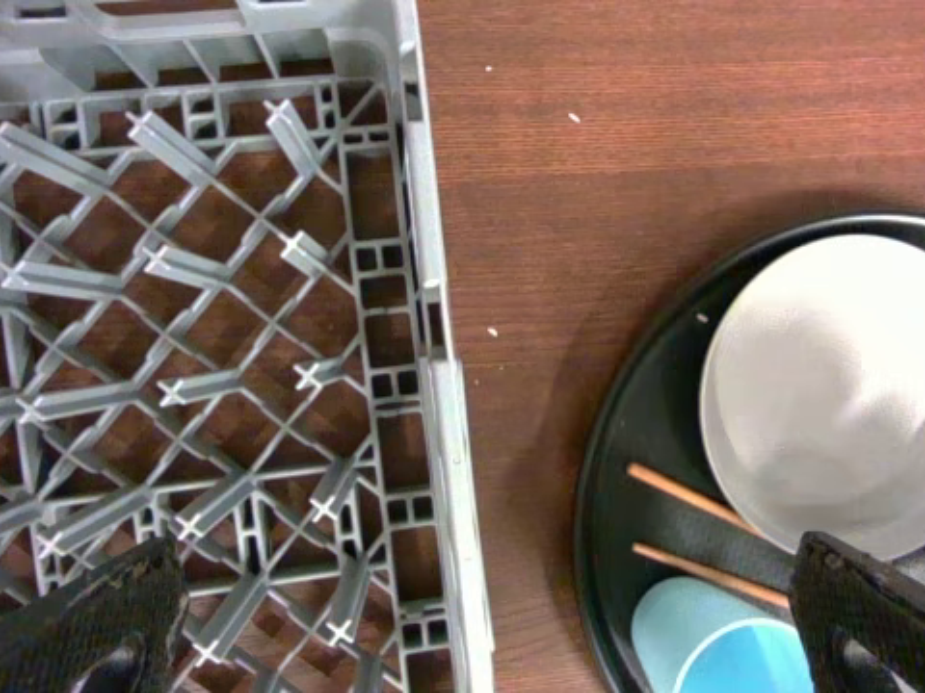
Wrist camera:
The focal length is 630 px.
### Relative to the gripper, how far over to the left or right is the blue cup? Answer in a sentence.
For the fingers to line up with the blue cup, the hand should shift 0.125 metres to the right.

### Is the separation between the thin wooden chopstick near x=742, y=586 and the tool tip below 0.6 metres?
Yep.

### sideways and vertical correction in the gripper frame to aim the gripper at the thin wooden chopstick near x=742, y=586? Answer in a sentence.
Move the gripper 0.145 metres to the right and 0.212 metres down.

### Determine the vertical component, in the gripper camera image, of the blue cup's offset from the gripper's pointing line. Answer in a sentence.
In the gripper's frame, the blue cup's up/down displacement from the approach line is 0.199 metres down.

